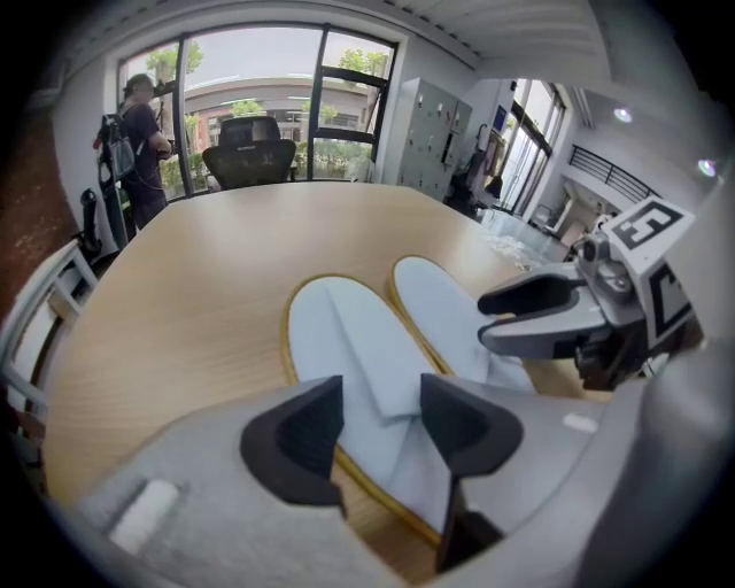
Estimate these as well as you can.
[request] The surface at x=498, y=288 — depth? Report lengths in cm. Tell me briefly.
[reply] It's 16.1 cm away.
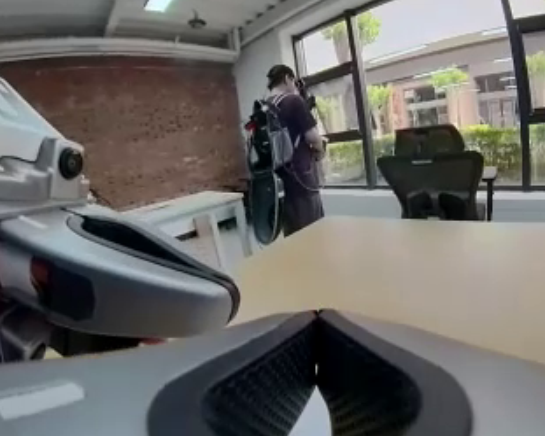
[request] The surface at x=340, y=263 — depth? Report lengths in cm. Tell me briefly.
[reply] It's 59.0 cm away.
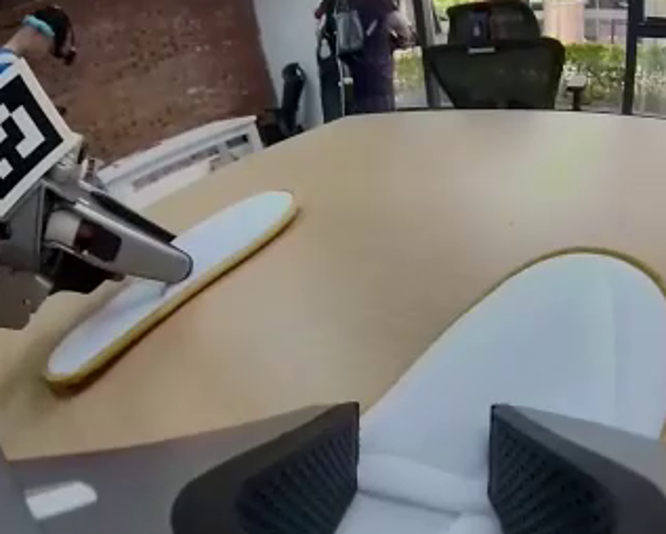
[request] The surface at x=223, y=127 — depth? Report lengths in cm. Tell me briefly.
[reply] It's 157.9 cm away.
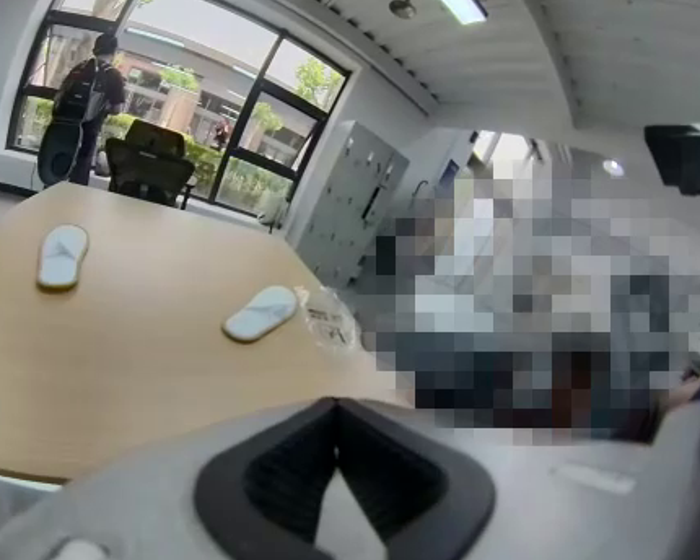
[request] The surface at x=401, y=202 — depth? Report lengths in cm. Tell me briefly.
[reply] It's 341.9 cm away.
